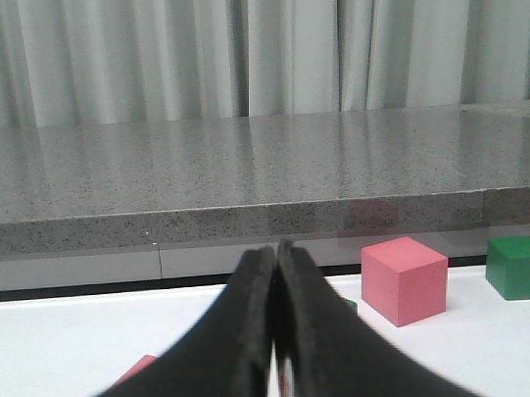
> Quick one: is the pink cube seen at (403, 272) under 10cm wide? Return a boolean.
true
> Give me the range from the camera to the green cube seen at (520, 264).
about 49.3cm
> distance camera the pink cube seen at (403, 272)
about 45.5cm
